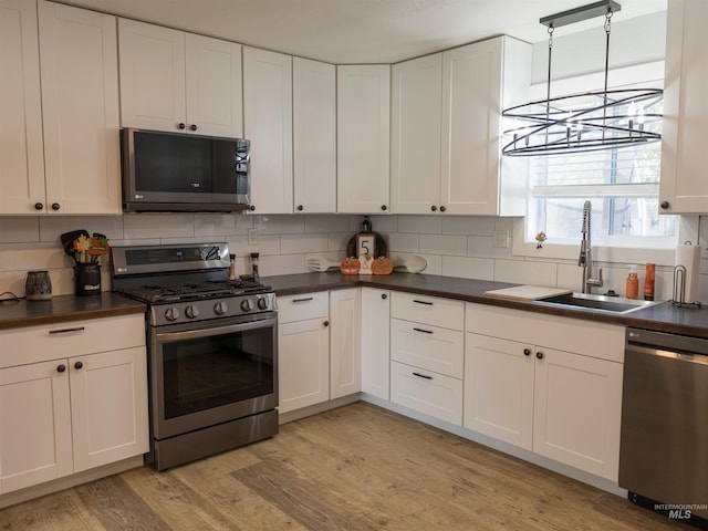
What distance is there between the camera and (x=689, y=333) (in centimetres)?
225

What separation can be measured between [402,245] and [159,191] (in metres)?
1.88

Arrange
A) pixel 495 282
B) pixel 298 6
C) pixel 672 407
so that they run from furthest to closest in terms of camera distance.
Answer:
pixel 495 282 > pixel 298 6 > pixel 672 407

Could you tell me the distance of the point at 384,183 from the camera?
390 centimetres

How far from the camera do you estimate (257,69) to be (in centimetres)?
345

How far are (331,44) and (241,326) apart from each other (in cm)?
176

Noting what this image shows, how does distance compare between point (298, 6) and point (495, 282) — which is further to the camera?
point (495, 282)

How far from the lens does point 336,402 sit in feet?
12.4

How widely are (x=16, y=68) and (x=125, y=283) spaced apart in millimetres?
1210

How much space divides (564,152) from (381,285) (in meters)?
1.32

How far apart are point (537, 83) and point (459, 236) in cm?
108

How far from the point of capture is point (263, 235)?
12.8 ft

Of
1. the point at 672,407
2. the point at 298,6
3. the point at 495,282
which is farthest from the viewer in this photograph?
the point at 495,282

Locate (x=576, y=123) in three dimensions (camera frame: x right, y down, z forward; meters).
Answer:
(0.96, -0.61, 2.42)

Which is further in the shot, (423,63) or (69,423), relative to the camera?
(423,63)

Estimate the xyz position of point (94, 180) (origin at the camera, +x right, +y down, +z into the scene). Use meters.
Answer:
(-1.33, -0.43, 2.89)

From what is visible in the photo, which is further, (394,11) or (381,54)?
(381,54)

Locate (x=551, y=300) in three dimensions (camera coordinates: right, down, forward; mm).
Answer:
(1055, 186, 3020)

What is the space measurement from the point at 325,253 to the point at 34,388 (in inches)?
87.5

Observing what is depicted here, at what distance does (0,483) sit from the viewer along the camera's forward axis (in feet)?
8.01

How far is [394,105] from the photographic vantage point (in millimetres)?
3828

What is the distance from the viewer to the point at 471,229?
3.79m

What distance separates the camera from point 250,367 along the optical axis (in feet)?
10.4
